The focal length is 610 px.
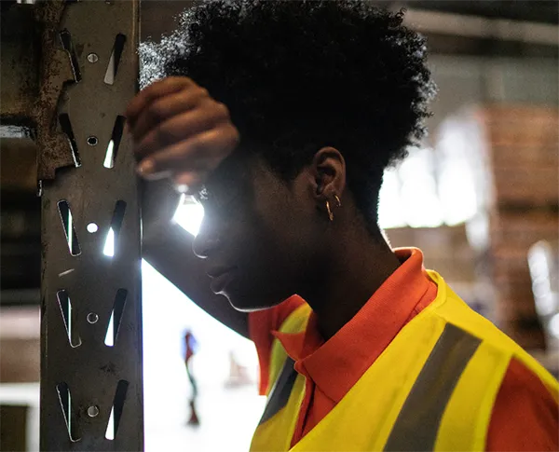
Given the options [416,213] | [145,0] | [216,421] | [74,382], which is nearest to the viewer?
[74,382]

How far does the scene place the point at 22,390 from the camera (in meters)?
3.11

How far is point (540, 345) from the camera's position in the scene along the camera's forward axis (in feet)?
13.1

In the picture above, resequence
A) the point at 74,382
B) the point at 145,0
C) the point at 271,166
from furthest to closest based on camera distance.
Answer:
the point at 145,0
the point at 271,166
the point at 74,382

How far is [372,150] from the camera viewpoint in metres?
1.09

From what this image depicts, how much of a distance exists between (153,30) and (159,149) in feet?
12.6

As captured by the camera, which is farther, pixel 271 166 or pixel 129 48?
pixel 271 166

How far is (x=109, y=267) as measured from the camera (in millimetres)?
719

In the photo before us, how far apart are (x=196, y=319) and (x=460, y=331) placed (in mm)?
4793

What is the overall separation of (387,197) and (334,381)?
488cm

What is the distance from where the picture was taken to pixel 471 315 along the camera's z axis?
944 mm

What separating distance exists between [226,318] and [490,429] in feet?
2.43

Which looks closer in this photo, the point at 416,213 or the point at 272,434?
the point at 272,434

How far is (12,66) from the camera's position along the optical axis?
0.74m

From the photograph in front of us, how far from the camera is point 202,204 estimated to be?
1044mm

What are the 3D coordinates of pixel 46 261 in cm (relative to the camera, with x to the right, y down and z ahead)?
(-28, 4, 72)

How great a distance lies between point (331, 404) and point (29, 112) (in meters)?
0.62

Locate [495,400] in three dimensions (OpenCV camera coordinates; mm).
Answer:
(278, 224, 779)

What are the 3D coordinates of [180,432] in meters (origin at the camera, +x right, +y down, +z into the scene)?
(-0.79, 1.64, 4.79)

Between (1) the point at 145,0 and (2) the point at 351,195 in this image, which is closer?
(2) the point at 351,195

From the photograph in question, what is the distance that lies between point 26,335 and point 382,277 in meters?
3.47

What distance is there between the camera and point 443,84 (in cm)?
623

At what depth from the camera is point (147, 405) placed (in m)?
5.98
